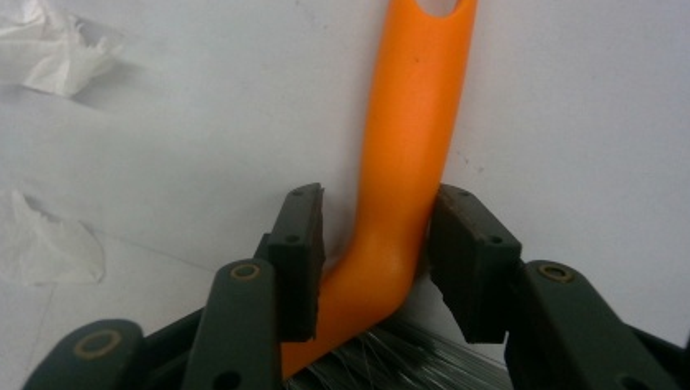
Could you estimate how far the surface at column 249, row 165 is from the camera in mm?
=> 110
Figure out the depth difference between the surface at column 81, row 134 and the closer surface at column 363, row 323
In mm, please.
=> 25
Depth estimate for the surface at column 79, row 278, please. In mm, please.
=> 110
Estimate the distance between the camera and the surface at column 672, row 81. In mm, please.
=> 110
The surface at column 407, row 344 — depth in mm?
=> 109
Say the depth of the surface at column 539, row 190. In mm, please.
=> 110
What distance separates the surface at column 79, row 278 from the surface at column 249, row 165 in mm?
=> 64
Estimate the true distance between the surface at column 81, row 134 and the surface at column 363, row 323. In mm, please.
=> 102
